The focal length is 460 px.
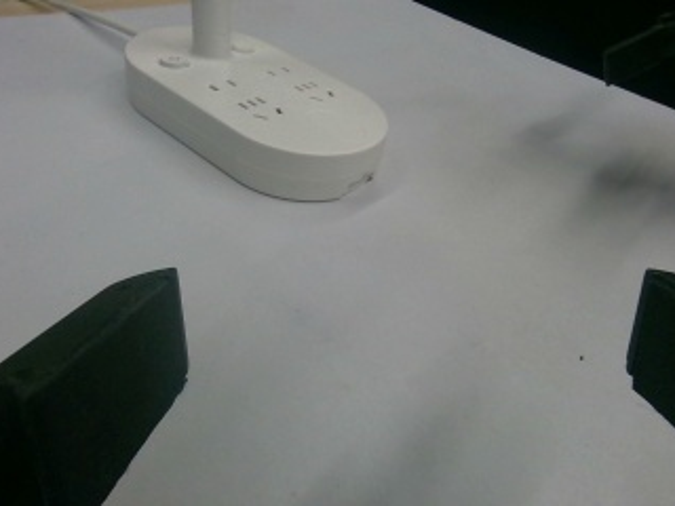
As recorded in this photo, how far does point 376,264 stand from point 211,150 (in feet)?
0.356

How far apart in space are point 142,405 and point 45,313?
12.5cm

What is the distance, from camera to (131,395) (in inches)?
2.84

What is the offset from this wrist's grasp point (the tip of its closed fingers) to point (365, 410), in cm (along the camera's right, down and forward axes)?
(-0.6, 4.9, 5.3)

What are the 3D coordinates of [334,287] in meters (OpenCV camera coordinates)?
(-0.001, 0.016, 0.206)

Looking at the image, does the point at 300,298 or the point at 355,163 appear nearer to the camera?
the point at 300,298

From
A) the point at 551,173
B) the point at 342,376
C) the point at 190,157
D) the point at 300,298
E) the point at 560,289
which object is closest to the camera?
the point at 342,376

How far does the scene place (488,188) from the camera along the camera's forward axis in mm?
292

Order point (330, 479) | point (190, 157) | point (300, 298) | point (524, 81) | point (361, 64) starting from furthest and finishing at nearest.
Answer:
1. point (524, 81)
2. point (361, 64)
3. point (190, 157)
4. point (300, 298)
5. point (330, 479)

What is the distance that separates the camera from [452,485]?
15.0 centimetres

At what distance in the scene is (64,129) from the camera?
0.259 m

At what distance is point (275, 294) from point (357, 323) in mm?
37

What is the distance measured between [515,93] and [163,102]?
31.8 centimetres

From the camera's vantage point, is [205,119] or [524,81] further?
[524,81]

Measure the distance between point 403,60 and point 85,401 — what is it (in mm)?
432

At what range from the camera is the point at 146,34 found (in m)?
0.299

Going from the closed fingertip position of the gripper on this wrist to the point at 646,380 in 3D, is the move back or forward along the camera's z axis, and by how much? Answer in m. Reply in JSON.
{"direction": "back", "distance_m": 0.035}

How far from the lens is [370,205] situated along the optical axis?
256mm

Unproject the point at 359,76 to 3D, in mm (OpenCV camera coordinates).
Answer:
(19, -148, 384)

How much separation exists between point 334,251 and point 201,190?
77 mm

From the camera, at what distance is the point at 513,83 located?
44.2 cm

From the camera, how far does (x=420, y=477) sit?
15.0cm

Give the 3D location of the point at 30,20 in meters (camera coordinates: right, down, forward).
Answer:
(-0.226, -0.173, 0.351)

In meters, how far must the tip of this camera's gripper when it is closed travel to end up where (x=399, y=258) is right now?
0.117

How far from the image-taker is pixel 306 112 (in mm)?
257

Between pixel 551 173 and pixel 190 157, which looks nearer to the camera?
pixel 190 157

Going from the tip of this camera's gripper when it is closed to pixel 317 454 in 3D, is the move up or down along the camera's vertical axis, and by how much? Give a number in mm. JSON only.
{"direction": "down", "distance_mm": 59}
